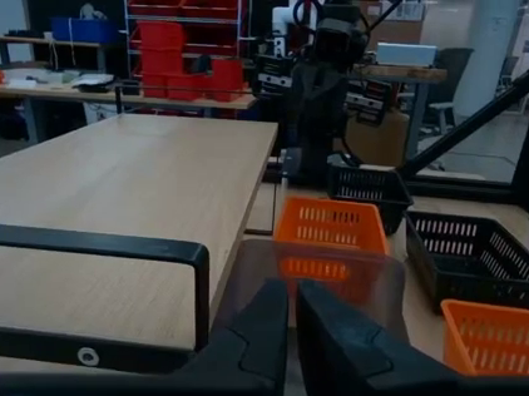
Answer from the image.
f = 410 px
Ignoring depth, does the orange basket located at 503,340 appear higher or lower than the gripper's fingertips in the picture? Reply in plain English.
The orange basket located at 503,340 is lower in the picture.

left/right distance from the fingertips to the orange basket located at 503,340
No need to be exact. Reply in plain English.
The TCP must translate sideways to align with the orange basket located at 503,340, by 0.18 m right.

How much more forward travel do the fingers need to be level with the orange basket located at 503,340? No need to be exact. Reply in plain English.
Ignoring sideways offset, the orange basket located at 503,340 is ahead of the fingertips along the gripper's axis by 0.18 m.

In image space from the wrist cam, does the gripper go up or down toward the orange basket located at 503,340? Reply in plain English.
To point right at the orange basket located at 503,340, the image-frame shift for the gripper is down.

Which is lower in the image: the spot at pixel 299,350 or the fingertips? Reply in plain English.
In the image, the spot at pixel 299,350 appears lower than the fingertips.

